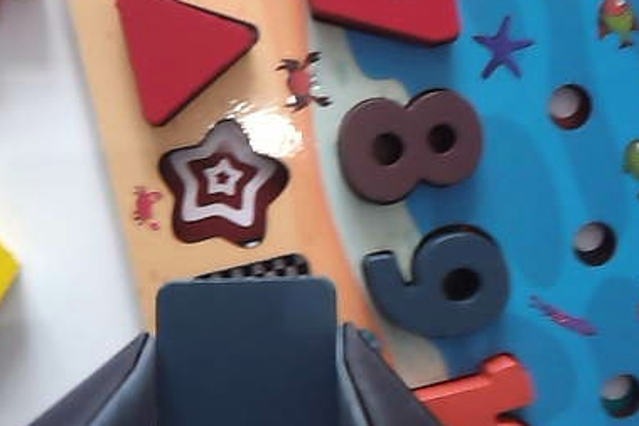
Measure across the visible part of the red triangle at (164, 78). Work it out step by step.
Actual size: about 3.1 cm
Edge pixels: (150, 123), (189, 5)
Apparent size = sqrt((189 - 150)^2 + (123 - 5)^2) = 124 px
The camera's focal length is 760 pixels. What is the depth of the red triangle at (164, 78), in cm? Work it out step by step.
Depth = focal length * actual size / apparent size = 760 * 3.1 / 124 = 19.0 cm
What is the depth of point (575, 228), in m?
0.21
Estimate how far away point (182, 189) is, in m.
0.21
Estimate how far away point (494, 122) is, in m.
0.21
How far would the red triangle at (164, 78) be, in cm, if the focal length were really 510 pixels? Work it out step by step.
Depth = focal length * actual size / apparent size = 510 * 3.1 / 124 = 12.8 cm
